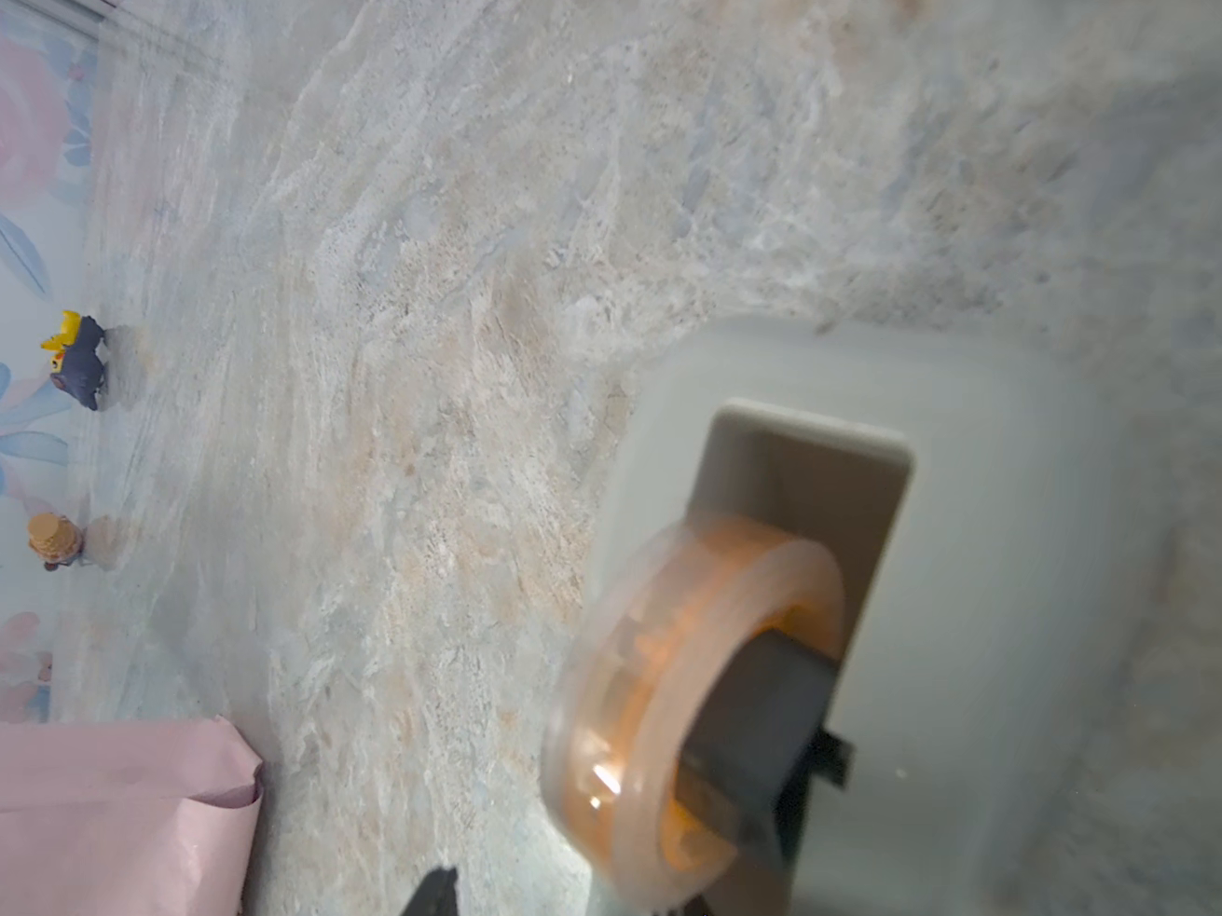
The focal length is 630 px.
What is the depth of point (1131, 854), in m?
0.084
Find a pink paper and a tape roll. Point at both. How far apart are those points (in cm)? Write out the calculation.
Pink paper: at (17, 866), depth ≈ 23.1 cm
Tape roll: at (725, 579), depth ≈ 6.7 cm
Difference across the image ≈ 24.1 cm
Depth difference = 23.1 − 6.7 = 16.4 cm
Straight-line distance = √(difference across the image² + depth difference²) = √(24.1² + 16.4²) = 29.2 cm
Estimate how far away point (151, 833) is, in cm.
25.4
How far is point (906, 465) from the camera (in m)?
0.060
